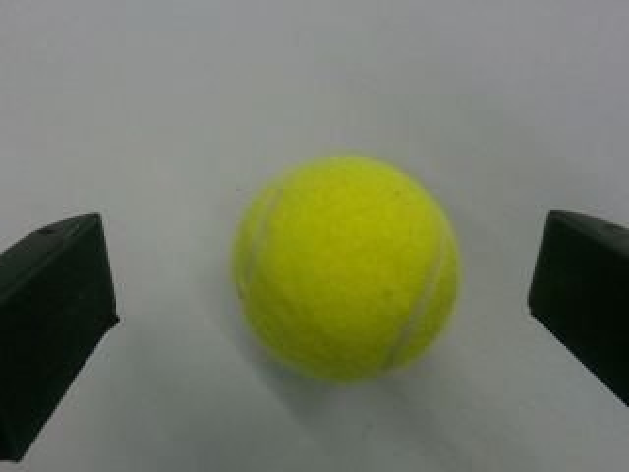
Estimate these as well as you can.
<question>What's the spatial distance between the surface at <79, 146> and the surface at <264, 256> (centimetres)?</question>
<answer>Close to 12.0 cm.</answer>
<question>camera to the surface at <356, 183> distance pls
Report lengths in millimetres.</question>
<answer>Close to 109 mm.</answer>
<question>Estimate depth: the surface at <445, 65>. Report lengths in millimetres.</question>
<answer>192 mm, roughly.</answer>
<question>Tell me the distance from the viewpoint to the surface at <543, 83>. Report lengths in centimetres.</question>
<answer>I'd say 19.0 cm.</answer>
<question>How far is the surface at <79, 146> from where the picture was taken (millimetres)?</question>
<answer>176 mm.</answer>
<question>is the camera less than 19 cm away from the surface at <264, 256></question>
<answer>Yes</answer>
